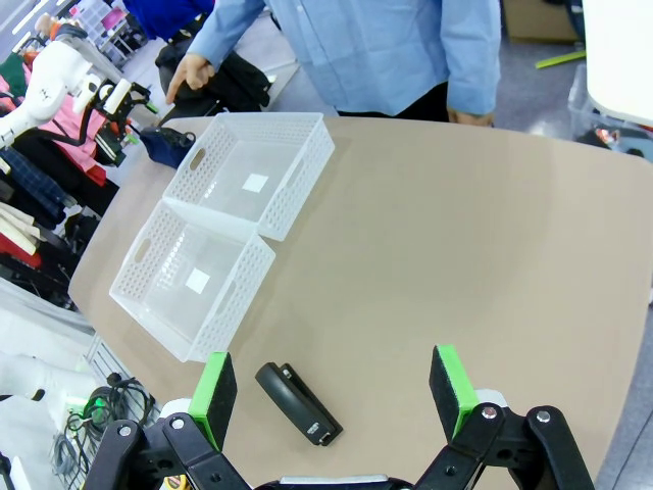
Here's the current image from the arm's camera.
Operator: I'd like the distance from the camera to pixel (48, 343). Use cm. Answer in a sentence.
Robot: Measured from the camera, pixel (48, 343) is 158.4 centimetres away.
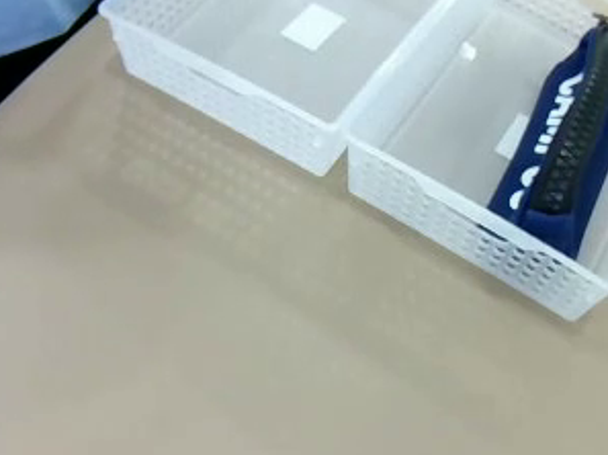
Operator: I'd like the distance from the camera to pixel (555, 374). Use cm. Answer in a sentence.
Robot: Measured from the camera, pixel (555, 374) is 48.9 centimetres away.
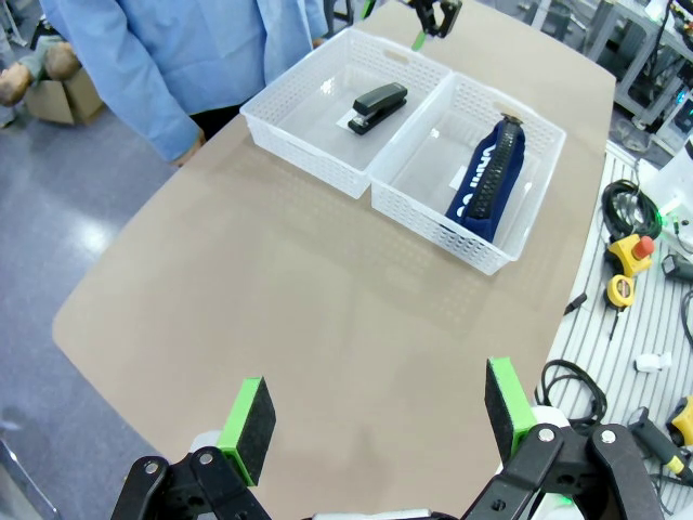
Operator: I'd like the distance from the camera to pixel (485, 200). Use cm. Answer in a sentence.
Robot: Measured from the camera, pixel (485, 200) is 46.8 centimetres away.
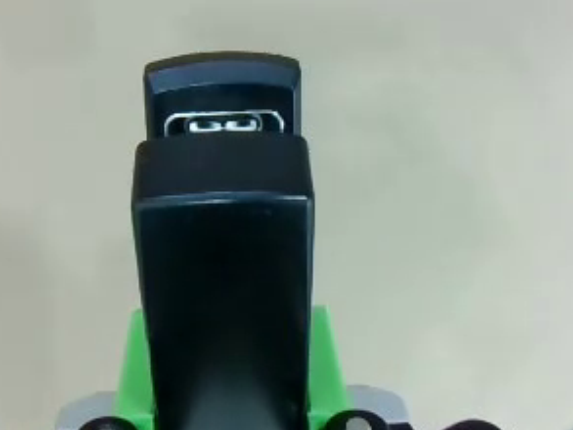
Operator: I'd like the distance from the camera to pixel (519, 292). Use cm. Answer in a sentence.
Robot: Measured from the camera, pixel (519, 292) is 32.8 centimetres away.
